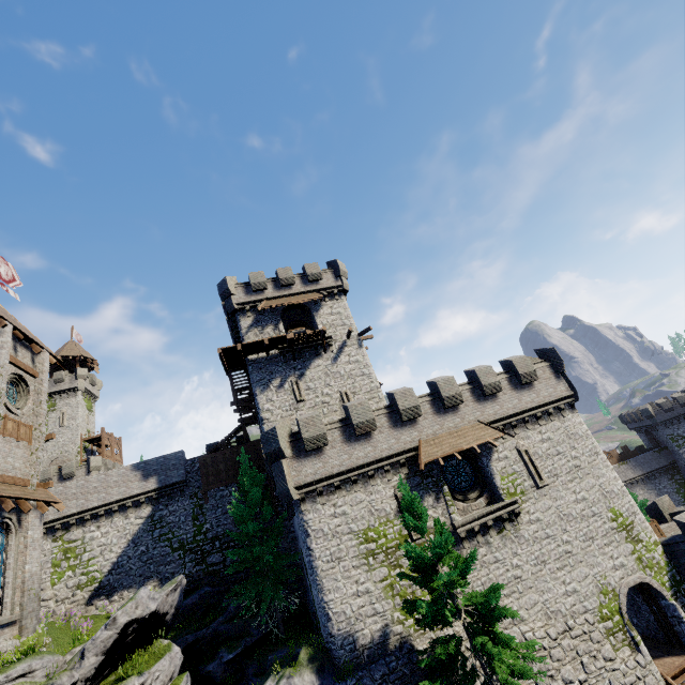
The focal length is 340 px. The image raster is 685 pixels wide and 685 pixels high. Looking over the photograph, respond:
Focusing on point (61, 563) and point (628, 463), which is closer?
point (61, 563)

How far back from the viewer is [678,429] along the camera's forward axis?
5638 centimetres

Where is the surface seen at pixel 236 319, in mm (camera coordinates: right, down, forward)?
(-9309, -2011, 29938)

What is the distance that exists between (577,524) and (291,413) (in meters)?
19.1

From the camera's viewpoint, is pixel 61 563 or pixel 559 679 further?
pixel 61 563

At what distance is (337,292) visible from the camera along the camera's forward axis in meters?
31.9

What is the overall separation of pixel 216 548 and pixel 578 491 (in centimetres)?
2654

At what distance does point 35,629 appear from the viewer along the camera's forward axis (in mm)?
15938

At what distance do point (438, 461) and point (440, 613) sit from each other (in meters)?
7.83

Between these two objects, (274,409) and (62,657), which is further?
(274,409)

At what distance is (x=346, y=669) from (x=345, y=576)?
3404 mm

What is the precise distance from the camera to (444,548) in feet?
46.6

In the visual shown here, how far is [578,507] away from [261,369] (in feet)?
74.9

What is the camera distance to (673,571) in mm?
19297

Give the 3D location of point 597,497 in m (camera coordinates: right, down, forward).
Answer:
(15.42, 9.34, 20.69)

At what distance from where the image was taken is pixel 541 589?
17.9m

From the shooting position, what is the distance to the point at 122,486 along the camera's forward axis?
2838cm

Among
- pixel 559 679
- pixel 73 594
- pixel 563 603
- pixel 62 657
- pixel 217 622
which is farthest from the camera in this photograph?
pixel 73 594

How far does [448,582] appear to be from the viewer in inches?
522

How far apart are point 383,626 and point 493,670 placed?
5.49m

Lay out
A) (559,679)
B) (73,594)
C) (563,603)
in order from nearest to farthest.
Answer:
(559,679), (563,603), (73,594)

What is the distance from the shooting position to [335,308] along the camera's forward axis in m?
31.0

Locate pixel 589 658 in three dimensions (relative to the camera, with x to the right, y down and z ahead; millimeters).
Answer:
(11863, 15208, 16469)
